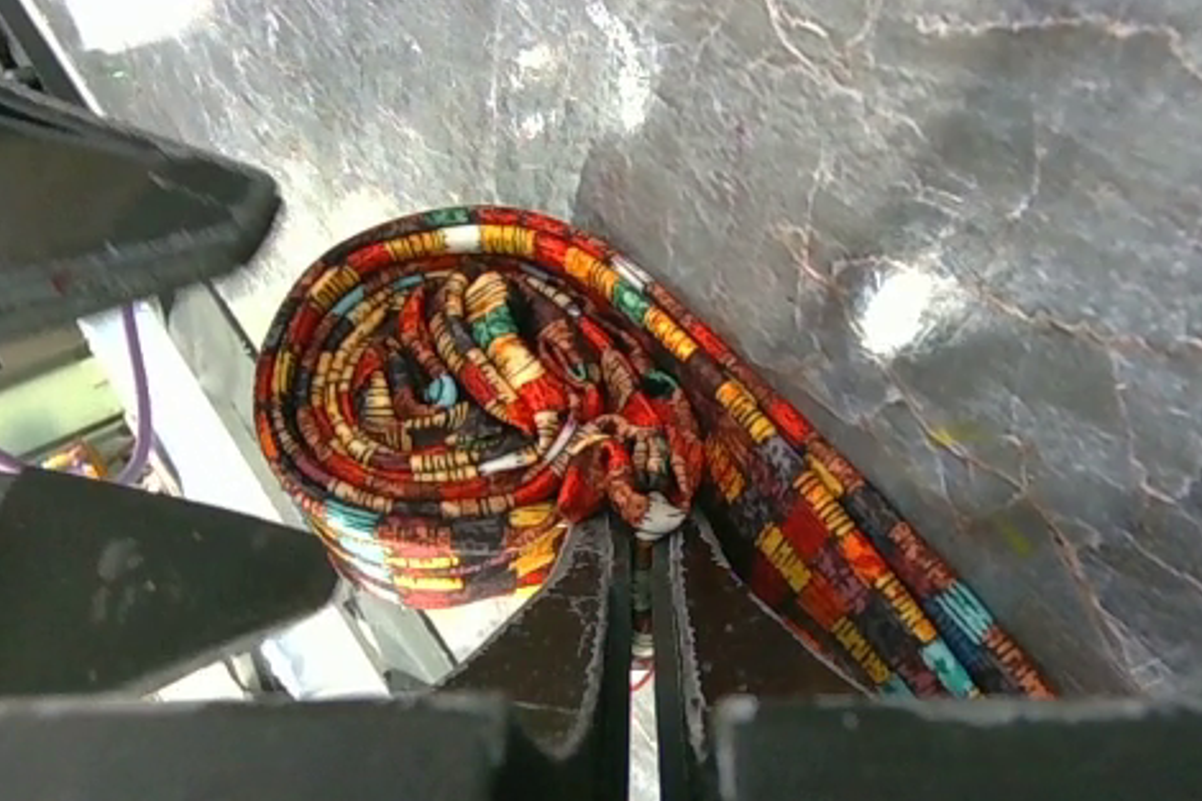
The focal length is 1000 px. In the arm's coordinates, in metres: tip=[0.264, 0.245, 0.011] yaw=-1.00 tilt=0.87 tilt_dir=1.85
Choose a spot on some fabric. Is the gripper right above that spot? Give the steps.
Fabric: at (479, 380)
Spot straight below the gripper: (652, 515)
Offset right in the picture ≈ -0.017 m
Offset up in the picture ≈ 0.024 m
Picture right, in the arm's axes = (cos(yaw), sin(yaw)) = (cos(-1.00), sin(-1.00)) = (0.540, -0.841)
Picture up, in the arm's axes = (-sin(yaw), cos(yaw)) = (0.841, 0.540)
Move = offset right × picture right + offset up × picture up = -0.017 × (0.540, -0.841) + 0.024 × (0.841, 0.540) = (0.011, 0.027) m
Target = tip + move = (0.264, 0.245) + (0.011, 0.027) = (0.275, 0.272) m
Length of the move = √(0.011² + 0.027²) = 0.029 m
Lined up (within 0.02 m)? 0.029 ≥ 0.02, so no
